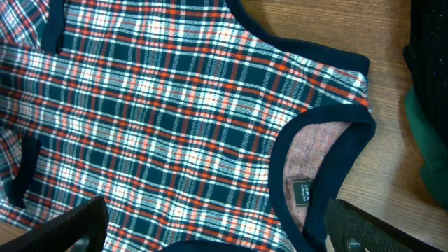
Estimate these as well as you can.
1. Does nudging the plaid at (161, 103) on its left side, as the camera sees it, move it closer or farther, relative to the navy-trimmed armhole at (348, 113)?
Closer.
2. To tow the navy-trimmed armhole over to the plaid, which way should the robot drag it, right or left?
Left.
